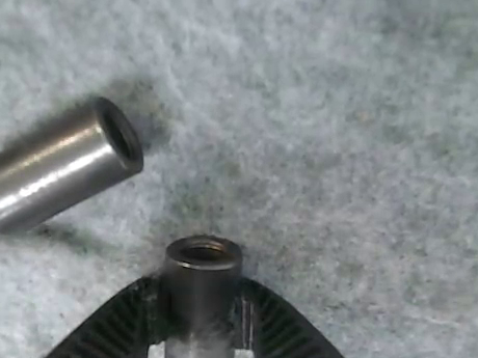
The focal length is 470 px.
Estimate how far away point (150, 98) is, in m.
0.105
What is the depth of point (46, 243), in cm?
11.7
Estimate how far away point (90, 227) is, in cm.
11.6
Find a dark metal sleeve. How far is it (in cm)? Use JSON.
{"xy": [84, 152], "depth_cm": 9.4}
